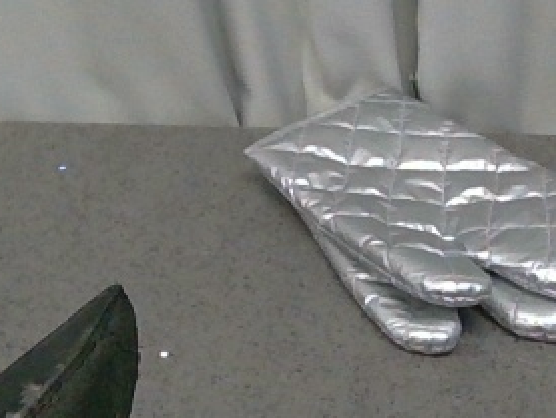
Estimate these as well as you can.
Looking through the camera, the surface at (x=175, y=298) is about 52.8 centimeters away.
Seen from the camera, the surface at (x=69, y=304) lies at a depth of 53.0 centimeters.
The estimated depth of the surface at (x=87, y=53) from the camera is 68.2 centimeters.
